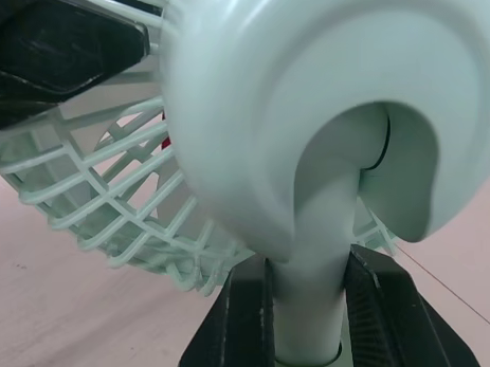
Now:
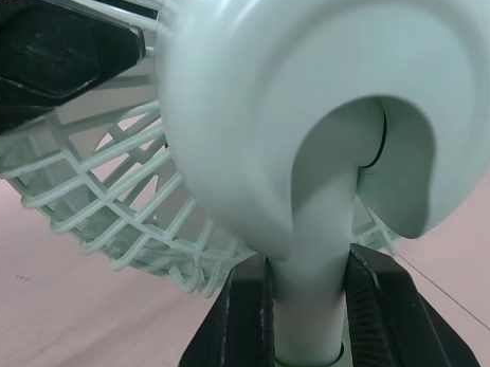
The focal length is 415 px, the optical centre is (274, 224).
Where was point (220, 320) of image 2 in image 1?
on the gripper
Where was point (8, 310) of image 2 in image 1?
[5, 298]
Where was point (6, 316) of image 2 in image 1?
[3, 305]
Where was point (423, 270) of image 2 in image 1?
[421, 260]
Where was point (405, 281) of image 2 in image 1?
on the gripper
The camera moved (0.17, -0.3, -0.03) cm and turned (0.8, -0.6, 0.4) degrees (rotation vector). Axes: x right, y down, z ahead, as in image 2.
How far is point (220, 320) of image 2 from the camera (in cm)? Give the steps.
Same point in image 1: it moves with the camera, so can't triangulate
Depth by eye ≈ 6.7 cm
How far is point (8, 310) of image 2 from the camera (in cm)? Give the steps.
Same point in image 1: (5, 298)
Lens distortion: small
With the camera's turn undone = (5, 298) rotated by (-0.8, 0.6, -0.4) degrees = (11, 305)
Shift in y = 305 - 310 = -5 px, too small to triangulate
Depth by eye ≈ 25.0 cm
